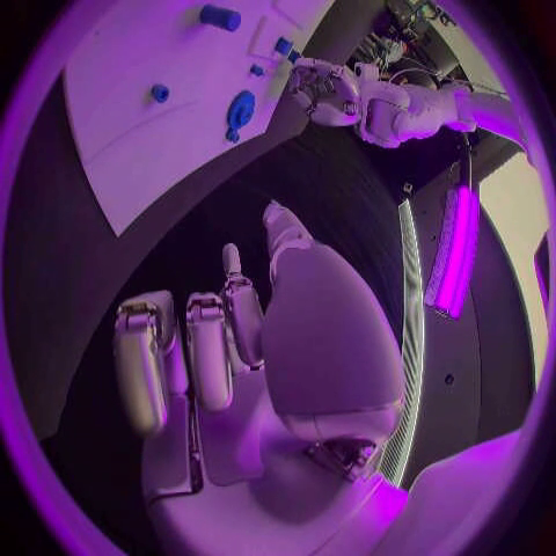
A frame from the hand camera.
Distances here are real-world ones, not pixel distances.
The spot at pixel (194, 119) from the spot at pixel (224, 122), distance? A rough figure will do.
=> 7 centimetres or so.
Quick one: depth of the spot at pixel (153, 231)? A rough figure will do.
=> The camera is 24 centimetres from the spot at pixel (153, 231).
Pick the farther one: the spot at pixel (163, 158) or the spot at pixel (180, 194).
=> The spot at pixel (180, 194).
Does the camera see the spot at pixel (156, 240) at a greater distance than the spot at pixel (234, 129)?
=> Yes
How far back from the lens is the spot at pixel (194, 119)? A rough figure will do.
=> The camera is 15 centimetres from the spot at pixel (194, 119).
